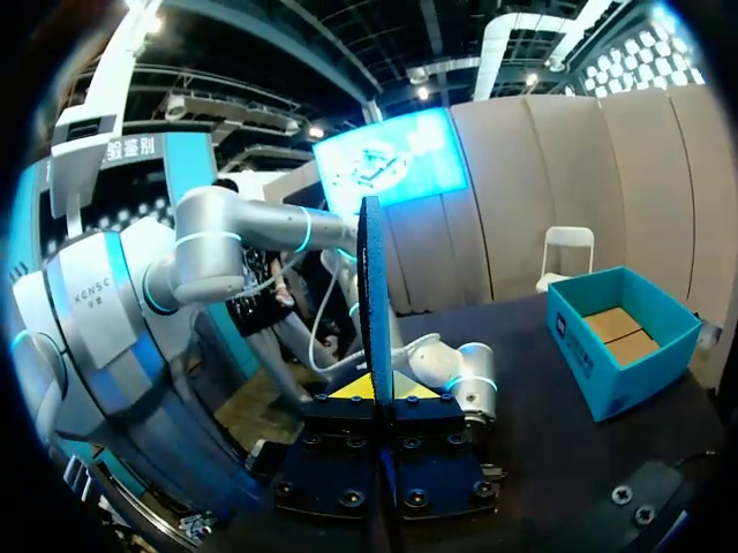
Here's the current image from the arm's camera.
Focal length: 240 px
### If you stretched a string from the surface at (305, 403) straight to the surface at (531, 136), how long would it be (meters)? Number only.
2.60

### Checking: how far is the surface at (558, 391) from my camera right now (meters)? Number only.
0.38

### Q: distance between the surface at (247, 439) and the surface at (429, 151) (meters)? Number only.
2.49

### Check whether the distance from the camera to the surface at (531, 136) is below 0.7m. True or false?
False.

